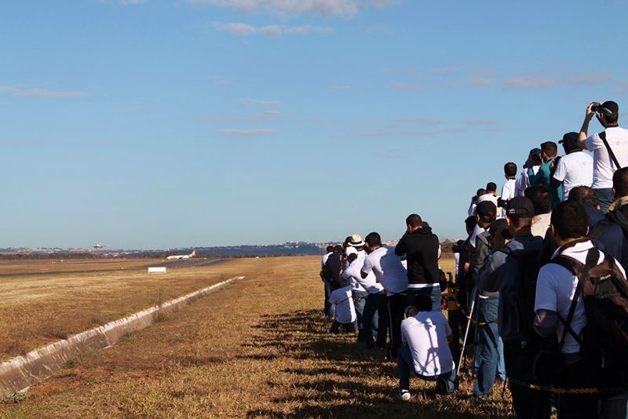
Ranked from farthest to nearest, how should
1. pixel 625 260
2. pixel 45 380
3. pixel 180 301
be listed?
pixel 180 301 → pixel 45 380 → pixel 625 260

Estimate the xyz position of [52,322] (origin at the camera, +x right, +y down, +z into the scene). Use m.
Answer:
(-6.55, 2.84, 21.11)

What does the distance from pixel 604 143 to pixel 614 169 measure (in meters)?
0.38

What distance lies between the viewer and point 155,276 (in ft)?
195

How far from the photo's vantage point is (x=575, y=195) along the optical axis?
7246 millimetres

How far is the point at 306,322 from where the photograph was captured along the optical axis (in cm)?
2203

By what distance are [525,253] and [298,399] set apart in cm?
446

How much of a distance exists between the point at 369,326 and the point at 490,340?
5.56 metres

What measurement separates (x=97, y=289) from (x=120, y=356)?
75.9 ft

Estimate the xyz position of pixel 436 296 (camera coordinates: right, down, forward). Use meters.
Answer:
(1.77, 1.26, 12.14)

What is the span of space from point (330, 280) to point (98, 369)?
6556 mm

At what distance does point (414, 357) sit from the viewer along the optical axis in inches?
372

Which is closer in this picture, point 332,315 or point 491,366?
point 491,366

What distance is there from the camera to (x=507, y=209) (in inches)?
267

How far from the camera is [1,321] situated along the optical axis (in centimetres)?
2172

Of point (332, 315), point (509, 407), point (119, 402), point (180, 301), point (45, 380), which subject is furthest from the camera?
point (180, 301)

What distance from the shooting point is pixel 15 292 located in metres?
37.6

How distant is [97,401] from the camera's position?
10.8 metres

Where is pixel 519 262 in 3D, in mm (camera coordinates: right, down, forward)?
(1560, 403, 6410)

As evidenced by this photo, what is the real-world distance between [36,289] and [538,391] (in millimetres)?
36408

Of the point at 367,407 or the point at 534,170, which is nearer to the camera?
the point at 367,407

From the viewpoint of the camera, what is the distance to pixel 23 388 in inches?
543
